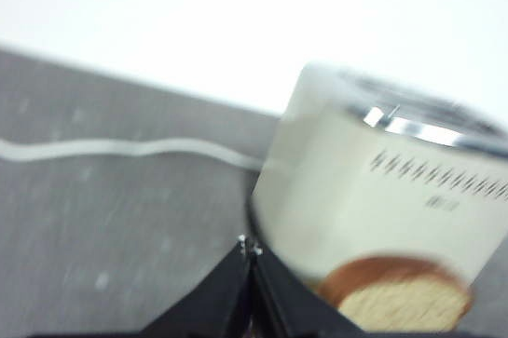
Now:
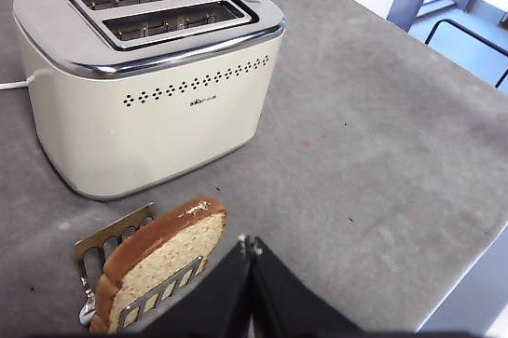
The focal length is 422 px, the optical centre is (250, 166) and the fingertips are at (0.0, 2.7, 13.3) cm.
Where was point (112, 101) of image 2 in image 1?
[360, 156]
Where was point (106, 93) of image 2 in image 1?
[359, 145]
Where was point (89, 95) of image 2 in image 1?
[342, 142]
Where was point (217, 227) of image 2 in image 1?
[452, 318]
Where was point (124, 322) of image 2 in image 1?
out of view
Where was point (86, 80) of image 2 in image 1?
[347, 127]
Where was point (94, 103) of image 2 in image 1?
[341, 152]
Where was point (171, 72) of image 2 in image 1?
[430, 152]
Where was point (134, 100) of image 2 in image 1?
[380, 165]
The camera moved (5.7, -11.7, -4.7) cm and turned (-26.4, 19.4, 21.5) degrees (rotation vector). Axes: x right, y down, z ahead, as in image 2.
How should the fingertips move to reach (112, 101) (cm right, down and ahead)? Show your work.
Match in image 1: (360, 156)
Lens distortion: small
Without the rotation = (360, 156) rotated by (26.4, -19.4, -21.5) degrees = (168, -68)
Shift in y = -68 - 101 = -169 px
Pixels from centre = -68 - 166 = -234 px
Depth = (focal length * move down - pixels from centre * move ahead) / shift = (422 * (-11.7) - (-234) * (-4.7)) / (-169) = (-4937.4 - 1099.8) / (-169) = -6037.2 / (-169) = 35.7 cm
Right of the camera = (x - centre x) * depth / focal length = (112 - 250) * 35.7 / 422 = -11.7 cm
Down from the camera = (y - centre y) * depth / focal length = (101 - 166) * 35.7 / 422 = -5.5 cm
From the fingertips = (right, down, depth) - fingertips = (-11.7, -5.5, 35.7) - (0.0, 2.7, 13.3) = (-11.7, -8.2, 22.4) cm
If I closed now, would that point be between the fingertips? no
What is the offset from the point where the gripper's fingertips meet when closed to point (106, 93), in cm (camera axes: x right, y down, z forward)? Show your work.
Match in image 1: (359, 145)
Lens distortion: small
Without the rotation = (359, 145) rotated by (26.4, -19.4, -21.5) degrees = (162, -81)
Shift in y = -81 - 93 = -174 px
Pixels from centre = -81 - 166 = -247 px
Depth = (focal length * move down - pixels from centre * move ahead) / shift = (422 * (-11.7) - (-247) * (-4.7)) / (-174) = (-4937.4 - 1160.9) / (-174) = -6098.3 / (-174) = 35.0 cm
Right of the camera = (x - centre x) * depth / focal length = (106 - 250) * 35.0 / 422 = -11.9 cm
Down from the camera = (y - centre y) * depth / focal length = (93 - 166) * 35.0 / 422 = -6.1 cm
From the fingertips = (right, down, depth) - fingertips = (-11.9, -6.1, 35.0) - (0.0, 2.7, 13.3) = (-11.9, -8.8, 21.7) cm
If I closed now, would that point be between the fingertips? no
